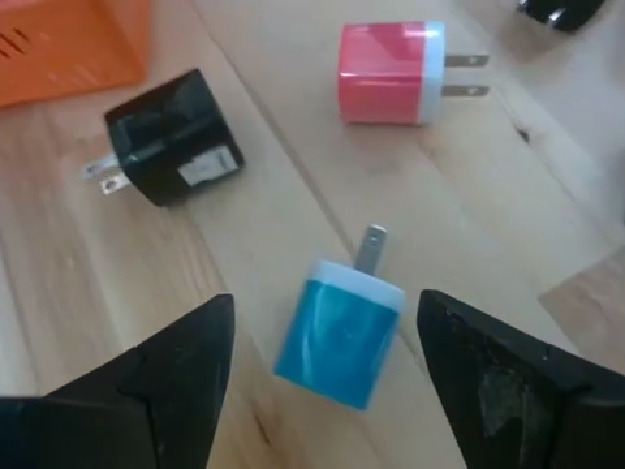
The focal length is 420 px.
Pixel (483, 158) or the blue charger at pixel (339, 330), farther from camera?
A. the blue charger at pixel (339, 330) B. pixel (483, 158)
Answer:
B.
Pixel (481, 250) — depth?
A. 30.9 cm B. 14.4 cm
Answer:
B.
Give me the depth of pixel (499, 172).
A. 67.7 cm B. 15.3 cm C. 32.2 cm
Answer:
B.
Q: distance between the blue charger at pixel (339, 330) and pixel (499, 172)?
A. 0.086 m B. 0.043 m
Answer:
A.
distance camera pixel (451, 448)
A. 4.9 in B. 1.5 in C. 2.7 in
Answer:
A.
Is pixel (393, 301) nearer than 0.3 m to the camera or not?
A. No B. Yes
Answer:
B.
